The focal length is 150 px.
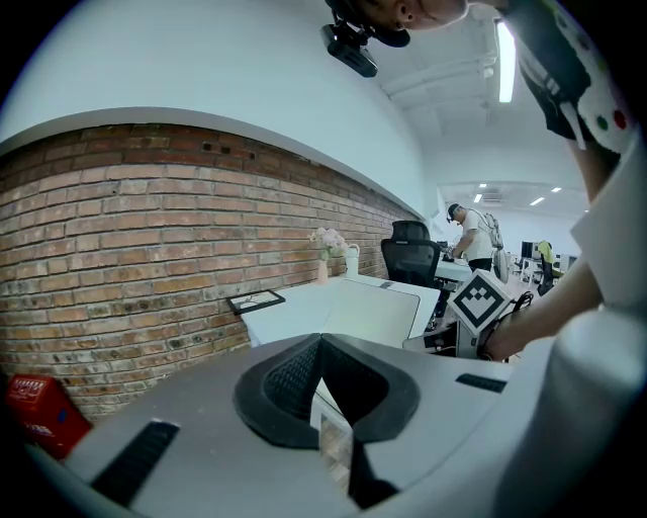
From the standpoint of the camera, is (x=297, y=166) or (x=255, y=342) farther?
(x=297, y=166)

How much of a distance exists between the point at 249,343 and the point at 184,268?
44.1 centimetres

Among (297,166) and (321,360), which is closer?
(321,360)

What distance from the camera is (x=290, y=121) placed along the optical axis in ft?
1.672

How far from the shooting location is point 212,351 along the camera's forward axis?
514mm

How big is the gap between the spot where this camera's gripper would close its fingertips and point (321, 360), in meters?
0.025

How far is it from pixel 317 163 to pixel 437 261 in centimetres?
100.8

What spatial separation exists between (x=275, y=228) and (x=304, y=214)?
188 millimetres

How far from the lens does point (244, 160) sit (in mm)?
539

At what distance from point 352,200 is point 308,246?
0.530 metres

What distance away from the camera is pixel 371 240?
132.4 cm

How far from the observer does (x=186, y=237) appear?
43.6 centimetres

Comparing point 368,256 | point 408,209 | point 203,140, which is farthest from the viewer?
point 408,209

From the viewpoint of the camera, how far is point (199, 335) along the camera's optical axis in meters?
0.479

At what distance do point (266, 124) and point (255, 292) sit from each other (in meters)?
0.685

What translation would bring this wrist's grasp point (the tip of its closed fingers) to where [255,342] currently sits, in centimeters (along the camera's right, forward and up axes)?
(-25.1, 39.0, -26.0)

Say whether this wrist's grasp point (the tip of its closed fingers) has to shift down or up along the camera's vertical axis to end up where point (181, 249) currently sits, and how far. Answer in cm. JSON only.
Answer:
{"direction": "up", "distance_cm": 8.6}

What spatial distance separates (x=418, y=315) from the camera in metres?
0.460

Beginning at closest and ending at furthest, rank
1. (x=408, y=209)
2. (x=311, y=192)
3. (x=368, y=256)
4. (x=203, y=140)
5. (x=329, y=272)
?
(x=203, y=140) < (x=311, y=192) < (x=329, y=272) < (x=368, y=256) < (x=408, y=209)

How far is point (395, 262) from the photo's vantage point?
1212 millimetres

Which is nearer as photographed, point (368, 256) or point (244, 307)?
point (244, 307)

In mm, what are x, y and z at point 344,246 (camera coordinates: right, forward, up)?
(116, 739, 60)

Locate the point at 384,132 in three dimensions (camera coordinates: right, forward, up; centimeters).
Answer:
(60.5, 113.2, 119.7)

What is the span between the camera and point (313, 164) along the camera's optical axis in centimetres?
79.4

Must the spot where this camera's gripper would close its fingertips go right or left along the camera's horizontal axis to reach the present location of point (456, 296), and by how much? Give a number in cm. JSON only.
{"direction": "right", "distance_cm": 18.0}

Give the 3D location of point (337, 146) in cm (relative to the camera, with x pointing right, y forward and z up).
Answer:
(9.0, 71.6, 61.2)

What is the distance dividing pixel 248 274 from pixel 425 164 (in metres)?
3.592
